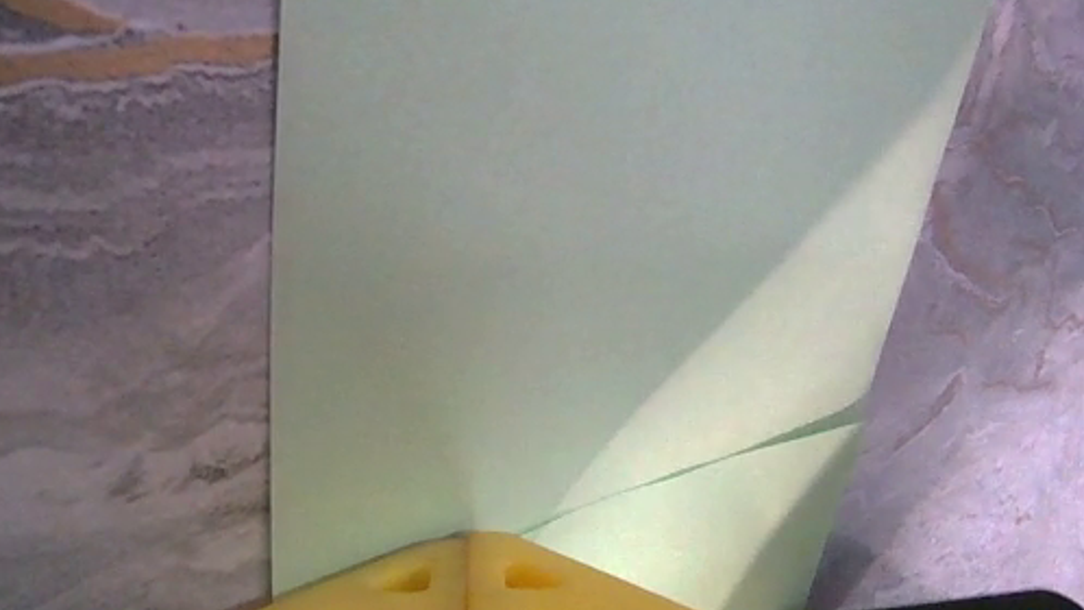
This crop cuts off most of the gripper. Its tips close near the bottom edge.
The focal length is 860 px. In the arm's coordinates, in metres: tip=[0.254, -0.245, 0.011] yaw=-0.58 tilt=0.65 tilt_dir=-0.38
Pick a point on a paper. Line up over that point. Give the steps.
Paper: pixel (636, 3)
Spot straight below the gripper: (456, 580)
Error right in the image ≈ 0.020 m
Error up in the image ≈ 0.060 m
Image right, in the arm's axes = (cos(yaw), sin(yaw)) = (cos(-0.58), sin(-0.58)) = (0.836, -0.548)
Image up, in the arm's axes = (-sin(yaw), cos(yaw)) = (0.548, 0.836)
Move = error right * image right + error up * image up = 0.020 * (0.836, -0.548) + 0.060 * (0.548, 0.836) = (0.050, 0.039) m
New position = tip + move = (0.254, -0.245) + (0.050, 0.039) = (0.304, -0.206) m
Length of the move = sqrt(0.050^2 + 0.039^2) = 0.063 m
Lined up already (within 0.02 m)? 0.063 >= 0.02, so no
